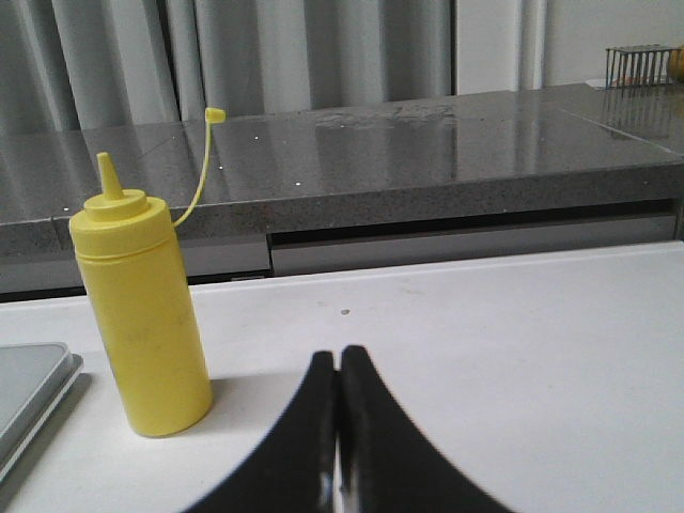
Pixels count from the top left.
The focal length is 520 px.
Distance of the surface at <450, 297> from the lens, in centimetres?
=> 53.0 cm.
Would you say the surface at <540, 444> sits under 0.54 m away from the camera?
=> Yes.
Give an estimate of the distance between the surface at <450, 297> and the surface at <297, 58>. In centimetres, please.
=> 76.0 cm.
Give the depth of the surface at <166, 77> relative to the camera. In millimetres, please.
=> 1113 mm.
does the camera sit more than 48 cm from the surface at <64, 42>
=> Yes.
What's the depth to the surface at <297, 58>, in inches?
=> 43.8 in.
